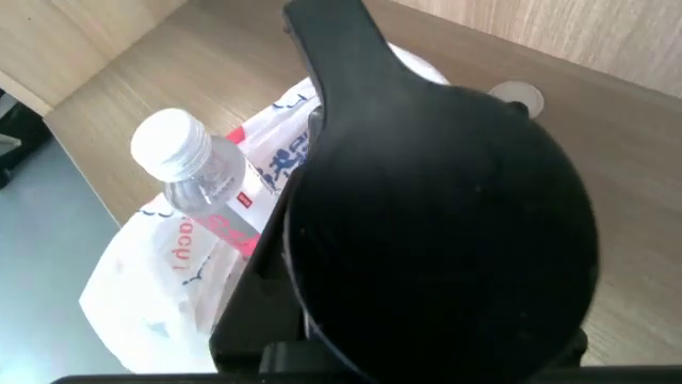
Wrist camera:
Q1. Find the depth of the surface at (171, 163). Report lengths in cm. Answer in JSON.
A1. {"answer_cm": 18.3}

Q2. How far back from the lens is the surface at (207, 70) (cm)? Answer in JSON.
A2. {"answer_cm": 41.1}

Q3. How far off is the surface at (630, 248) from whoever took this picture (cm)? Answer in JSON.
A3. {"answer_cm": 22.7}

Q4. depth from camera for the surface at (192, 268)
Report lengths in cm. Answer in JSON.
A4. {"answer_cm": 31.4}

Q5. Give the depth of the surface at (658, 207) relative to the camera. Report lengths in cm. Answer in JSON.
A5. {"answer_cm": 23.8}

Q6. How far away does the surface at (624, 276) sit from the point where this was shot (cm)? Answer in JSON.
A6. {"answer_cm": 21.8}

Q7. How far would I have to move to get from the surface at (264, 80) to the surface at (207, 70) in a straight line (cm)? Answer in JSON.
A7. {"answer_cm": 8.1}

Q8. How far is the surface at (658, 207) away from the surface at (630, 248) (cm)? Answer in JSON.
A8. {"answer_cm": 4.0}

